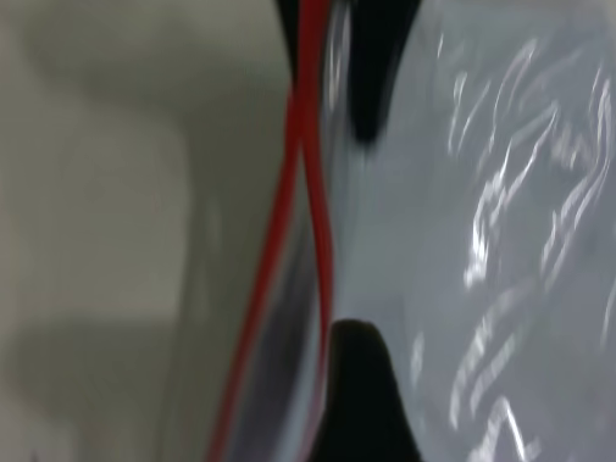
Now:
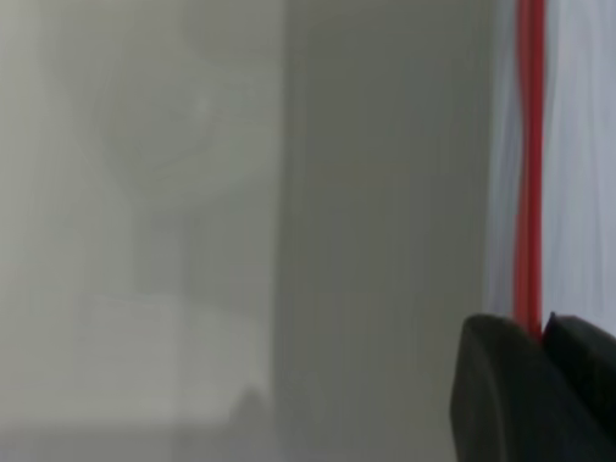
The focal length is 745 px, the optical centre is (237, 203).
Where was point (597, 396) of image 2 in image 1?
on the gripper
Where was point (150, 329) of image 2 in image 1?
out of view
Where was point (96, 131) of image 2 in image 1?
out of view
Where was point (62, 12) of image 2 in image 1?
out of view
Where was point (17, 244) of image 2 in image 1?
out of view
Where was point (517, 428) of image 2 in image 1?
on the gripper
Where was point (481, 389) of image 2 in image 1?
on the gripper
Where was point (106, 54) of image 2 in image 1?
out of view
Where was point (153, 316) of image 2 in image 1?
out of view
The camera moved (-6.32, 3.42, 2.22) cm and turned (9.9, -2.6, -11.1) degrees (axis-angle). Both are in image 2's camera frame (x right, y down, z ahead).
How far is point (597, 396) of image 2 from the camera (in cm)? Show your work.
Match in image 1: it moves with the camera, so can't triangulate
Depth: about 10.0 cm
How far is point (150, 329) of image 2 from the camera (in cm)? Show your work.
Match in image 1: out of view, so can't triangulate
Depth: about 24.4 cm
